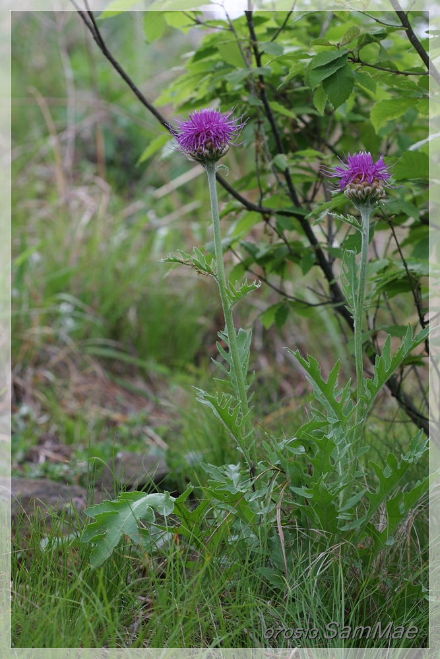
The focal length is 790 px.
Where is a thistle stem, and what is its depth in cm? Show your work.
Pixel: (228, 319)
Edge pixels: (207, 161), (252, 469)
Size in the image = √((252 − 207)² + (469 − 161)²) = 311 px
Real size ≈ 32.4 cm
Distance from the camera = focal length × real size ÷ size in the image = 790 × 32.4 ÷ 311 = 82.3 cm
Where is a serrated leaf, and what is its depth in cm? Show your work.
Pixel: (386, 489)
Edge pixels: (373, 549), (422, 430)
Size in the image = √((422 − 373)² + (549 − 430)²) = 129 px
Real size ≈ 13.3 cm
Distance from the camera = focal length × real size ÷ size in the image = 790 × 13.3 ÷ 129 = 81.4 cm
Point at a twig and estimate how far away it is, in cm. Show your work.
Pixel: (268, 211)
Edge pixels: (74, 0), (427, 431)
Size in the image = √((427 − 74)² + (431 − 0)²) = 557 px
Real size ≈ 75.1 cm
Distance from the camera = focal length × real size ÷ size in the image = 790 × 75.1 ÷ 557 = 106.5 cm
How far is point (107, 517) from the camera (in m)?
0.810
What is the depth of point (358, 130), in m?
1.192
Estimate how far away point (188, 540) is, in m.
0.827
